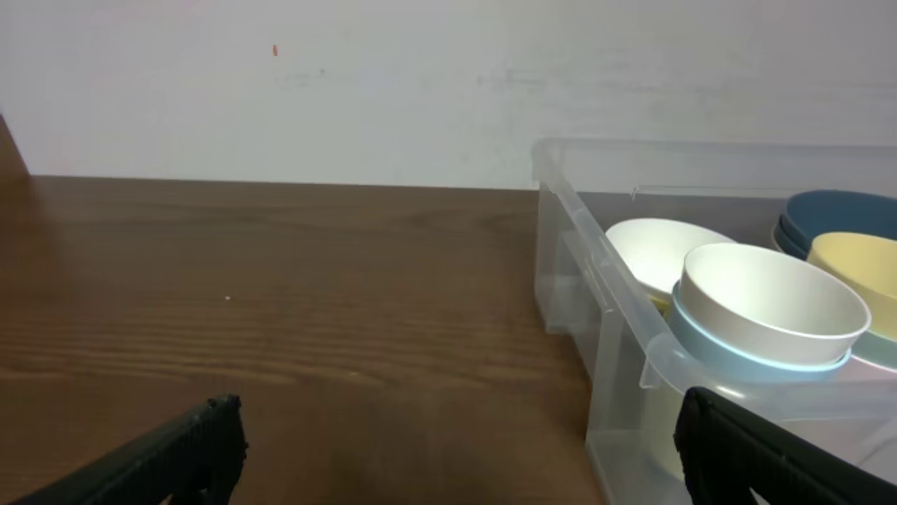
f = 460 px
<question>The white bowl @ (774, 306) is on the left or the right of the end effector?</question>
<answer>Right</answer>
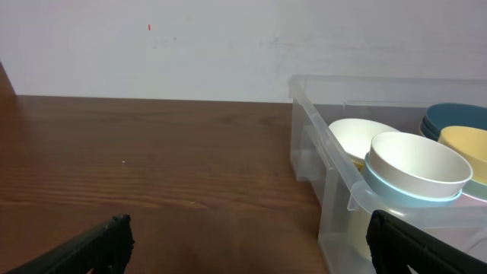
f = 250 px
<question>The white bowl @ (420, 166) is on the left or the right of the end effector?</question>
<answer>Right</answer>
